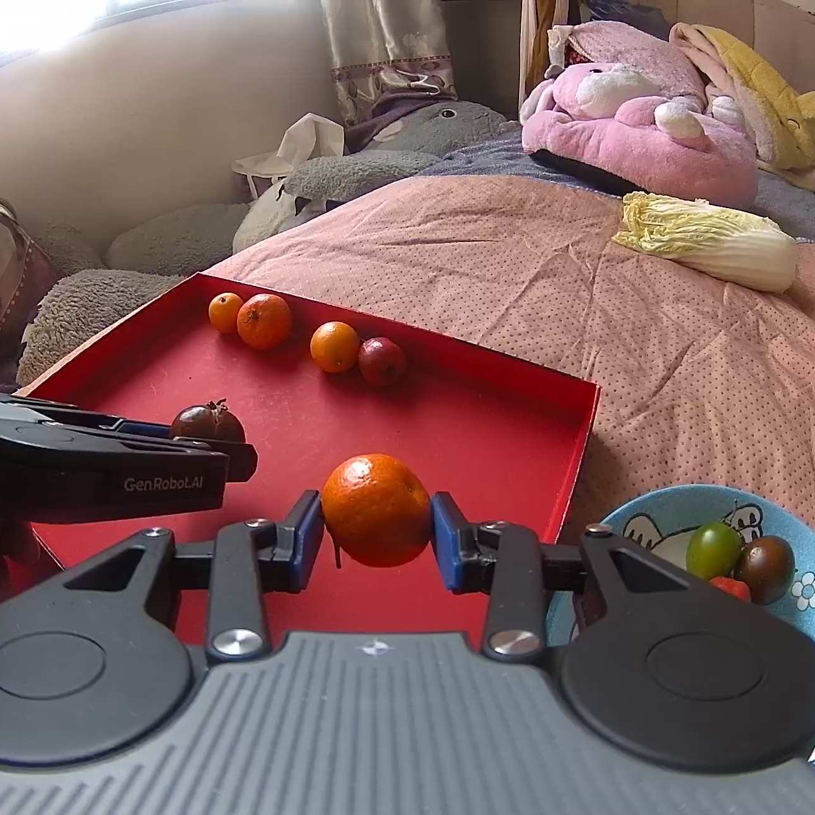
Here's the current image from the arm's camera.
**Question:** Imagine someone sliding the mandarin over to the green tomato near (712, 550). Right or left, in the image?
**Answer:** right

**Question:** is the green tomato near (712, 550) closer to the camera than the mandarin or farther? one word please
**Answer:** farther

**Question:** Is the mandarin wider than 4 cm in width?
**Answer:** no

